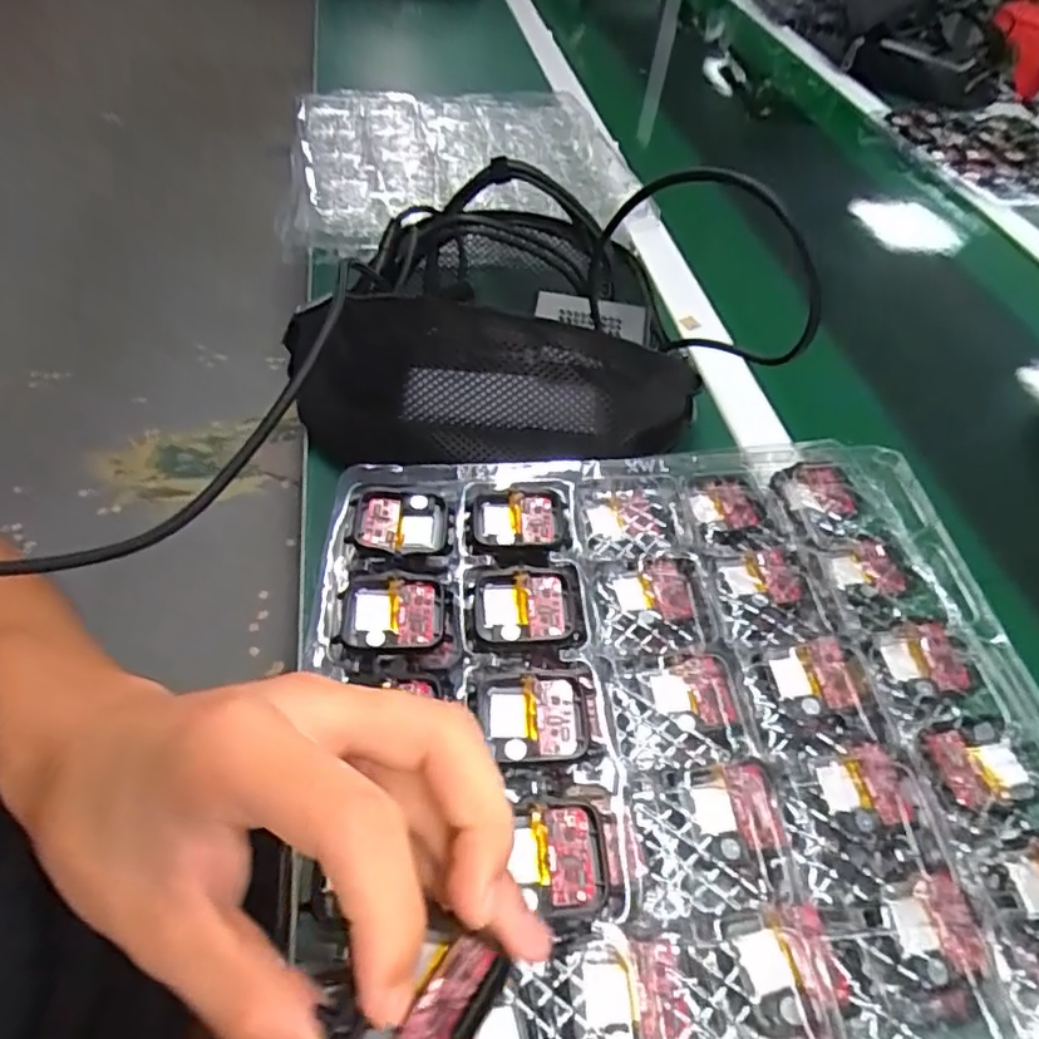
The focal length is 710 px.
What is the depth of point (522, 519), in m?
0.338
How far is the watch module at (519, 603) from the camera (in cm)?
30.8
